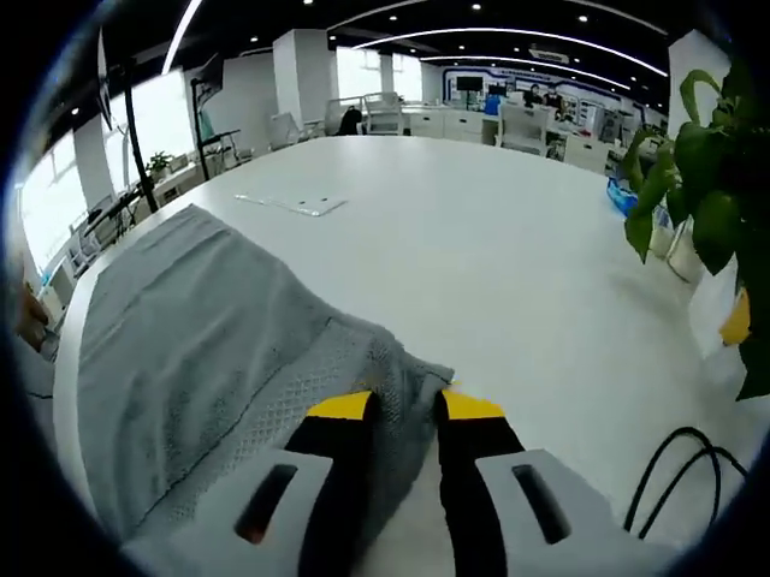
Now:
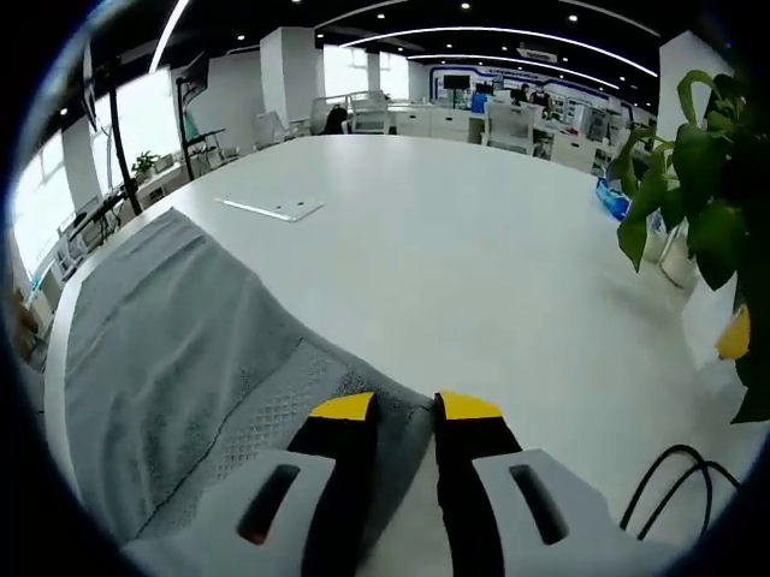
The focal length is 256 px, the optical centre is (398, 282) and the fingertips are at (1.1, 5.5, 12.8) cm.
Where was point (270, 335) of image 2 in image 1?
[299, 317]
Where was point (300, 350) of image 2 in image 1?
[329, 329]
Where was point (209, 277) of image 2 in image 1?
[236, 265]
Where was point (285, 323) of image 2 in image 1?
[314, 306]
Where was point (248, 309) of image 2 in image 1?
[279, 293]
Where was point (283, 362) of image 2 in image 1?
[313, 340]
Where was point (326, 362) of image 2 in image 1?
[356, 337]
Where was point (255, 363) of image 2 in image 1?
[285, 342]
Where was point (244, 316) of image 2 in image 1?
[276, 299]
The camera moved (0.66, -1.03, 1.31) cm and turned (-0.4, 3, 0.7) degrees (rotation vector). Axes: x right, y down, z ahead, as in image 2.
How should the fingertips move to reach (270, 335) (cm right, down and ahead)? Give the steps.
In image 1: (299, 317)
Lens distortion: too large to triangulate
Estimated depth: about 15.0 cm
Right of the camera: about -8.4 cm
Down from the camera: about 3.5 cm
Offset = (right, down, depth) - fingertips = (-8.4, 3.5, 15.0) - (1.1, 5.5, 12.8) = (-9.5, -2.0, 2.2) cm
Between the fingers? no
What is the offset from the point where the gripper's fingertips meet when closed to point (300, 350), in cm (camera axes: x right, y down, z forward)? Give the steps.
In image 1: (329, 329)
Lens distortion: too large to triangulate
Estimated depth: about 14.4 cm
Right of the camera: about -6.0 cm
Down from the camera: about 4.2 cm
Offset = (right, down, depth) - fingertips = (-6.0, 4.2, 14.4) - (1.1, 5.5, 12.8) = (-7.1, -1.3, 1.6) cm
Between the fingers? no
